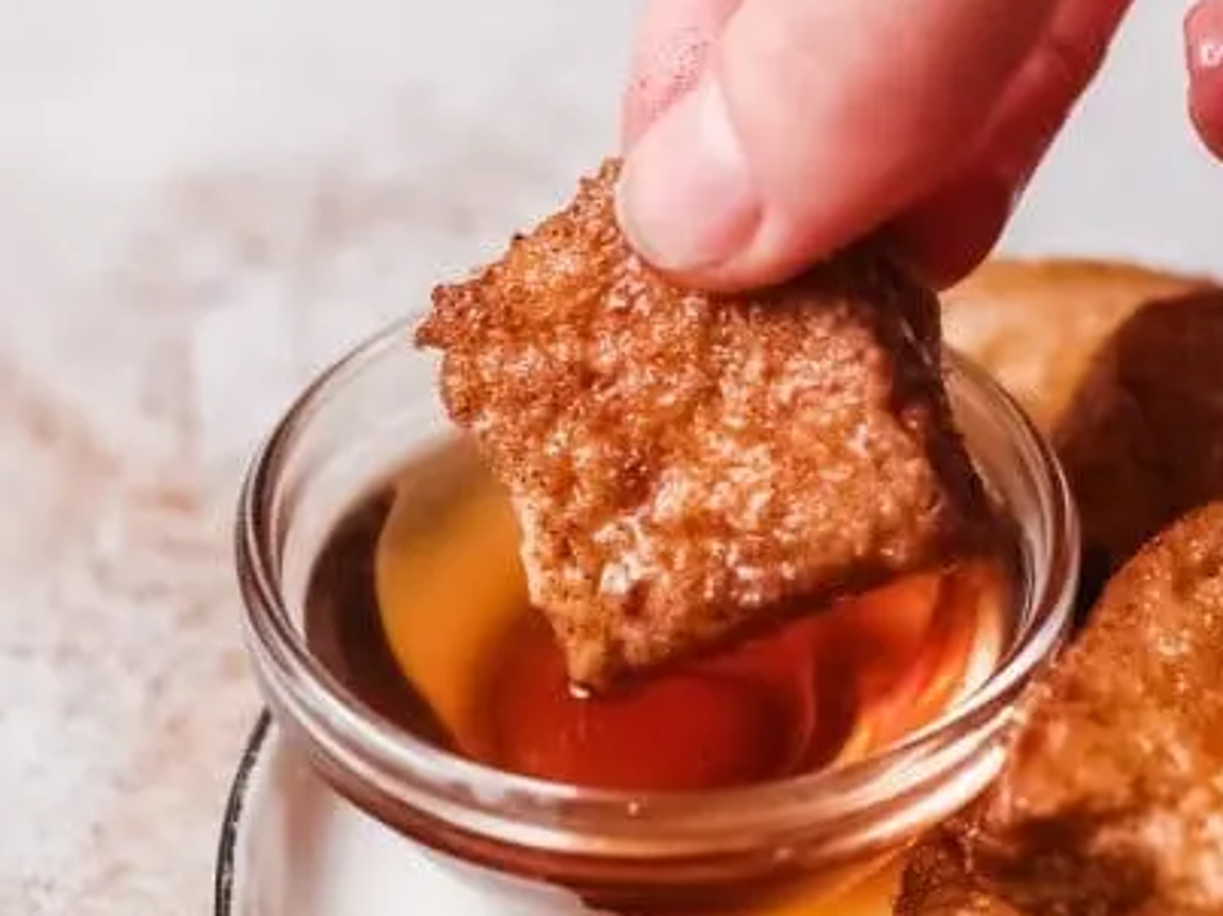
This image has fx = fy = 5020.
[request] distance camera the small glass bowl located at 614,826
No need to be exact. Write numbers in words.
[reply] sixteen inches
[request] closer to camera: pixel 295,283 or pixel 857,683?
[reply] pixel 857,683
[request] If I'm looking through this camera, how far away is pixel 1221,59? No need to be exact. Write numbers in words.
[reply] eighteen inches
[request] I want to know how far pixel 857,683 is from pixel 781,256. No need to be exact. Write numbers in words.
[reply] two inches
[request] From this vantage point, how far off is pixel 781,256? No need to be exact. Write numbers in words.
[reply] sixteen inches
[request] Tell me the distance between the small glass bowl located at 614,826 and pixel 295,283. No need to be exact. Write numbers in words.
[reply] six inches
